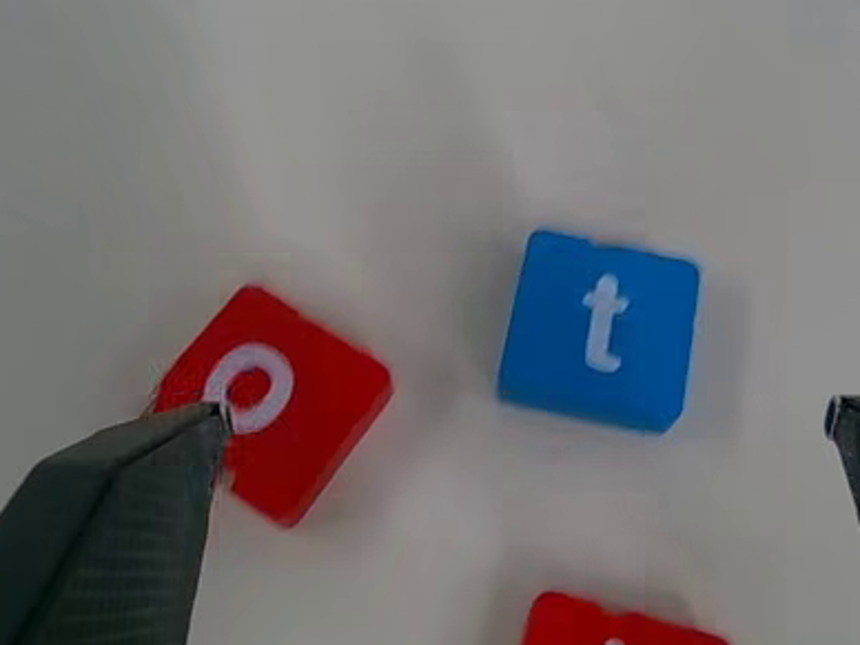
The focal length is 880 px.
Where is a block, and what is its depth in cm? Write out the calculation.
Position in the image: (304, 393)
Opposite edges: (193, 342), (346, 456)
Size in pixels = √((346 - 193)² + (456 - 342)²) = 191 px
Actual size ≈ 3.3 cm
Depth = focal length × actual size / size in pixels = 880 × 3.3 / 191 = 15.2 cm
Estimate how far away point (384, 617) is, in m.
0.147
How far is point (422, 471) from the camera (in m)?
0.156
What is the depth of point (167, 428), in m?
0.090
